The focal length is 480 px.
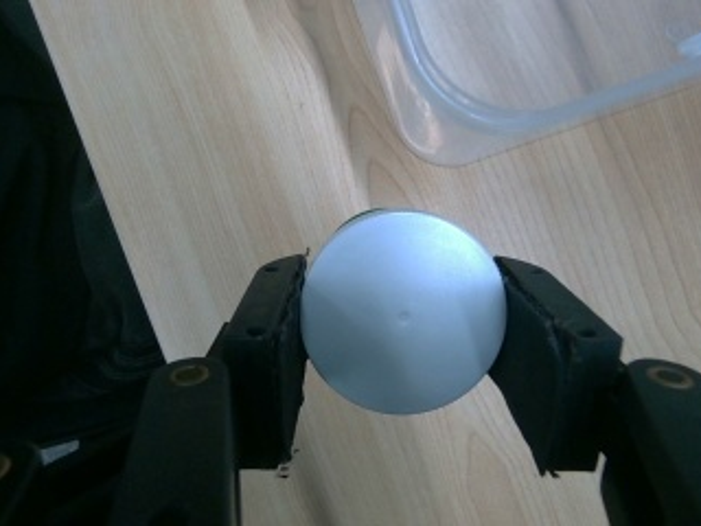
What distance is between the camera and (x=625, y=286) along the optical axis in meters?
0.240

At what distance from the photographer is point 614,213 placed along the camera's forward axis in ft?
0.784

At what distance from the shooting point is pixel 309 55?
23.8 cm

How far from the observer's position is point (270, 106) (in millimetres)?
240

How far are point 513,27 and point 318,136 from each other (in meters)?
0.112

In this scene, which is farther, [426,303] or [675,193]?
[675,193]

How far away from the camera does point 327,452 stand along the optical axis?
0.797 ft

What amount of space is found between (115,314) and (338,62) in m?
0.242

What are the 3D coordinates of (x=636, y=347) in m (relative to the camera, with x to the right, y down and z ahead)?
(0.146, 0.043, 0.240)

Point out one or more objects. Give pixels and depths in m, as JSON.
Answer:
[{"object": "white ball", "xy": [401, 310], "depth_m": 0.087}]

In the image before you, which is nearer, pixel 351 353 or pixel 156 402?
pixel 156 402

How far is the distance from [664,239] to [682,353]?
59 millimetres

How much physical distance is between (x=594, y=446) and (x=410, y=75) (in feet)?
0.674

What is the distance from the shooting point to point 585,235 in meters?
0.239

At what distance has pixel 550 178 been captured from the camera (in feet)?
0.784

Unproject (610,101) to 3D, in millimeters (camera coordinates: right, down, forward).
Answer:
(131, -81, 237)

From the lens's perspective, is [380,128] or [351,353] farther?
[380,128]

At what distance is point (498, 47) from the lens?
23.7 cm
